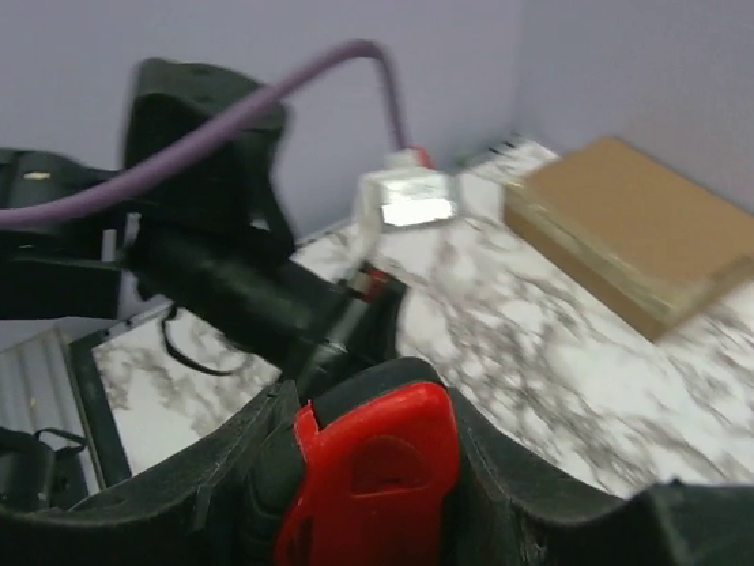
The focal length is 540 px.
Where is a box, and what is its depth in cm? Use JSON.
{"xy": [658, 245], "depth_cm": 58.7}
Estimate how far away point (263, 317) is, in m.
0.272
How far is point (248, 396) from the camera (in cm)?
58.8
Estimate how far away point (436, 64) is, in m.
0.732
